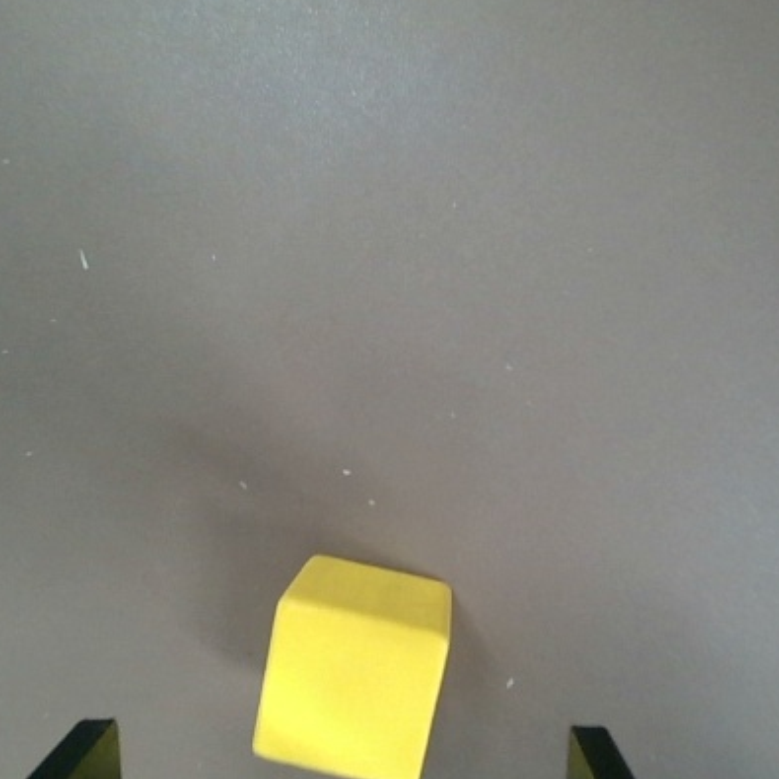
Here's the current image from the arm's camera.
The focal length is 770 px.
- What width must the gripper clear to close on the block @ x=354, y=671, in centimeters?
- Maybe 4.7 cm.
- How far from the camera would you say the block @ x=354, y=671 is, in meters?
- Maybe 0.206 m.
